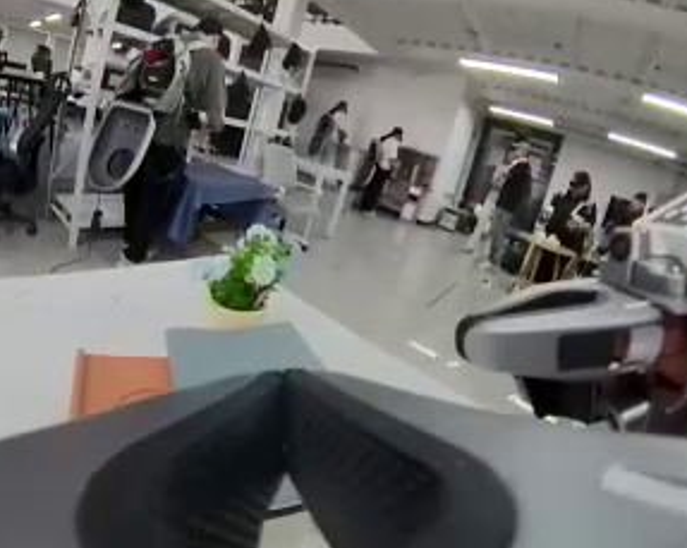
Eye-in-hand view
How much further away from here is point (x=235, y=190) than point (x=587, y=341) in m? approx. 1.94m
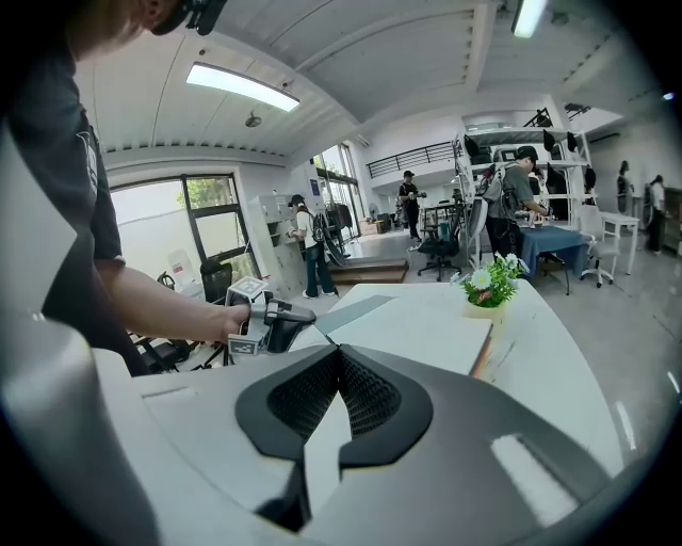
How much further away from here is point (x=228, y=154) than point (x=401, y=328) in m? approx. 1.82m
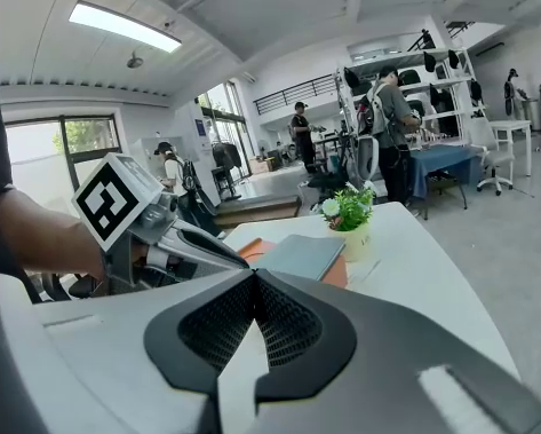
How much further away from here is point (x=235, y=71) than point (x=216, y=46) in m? approx. 0.73m
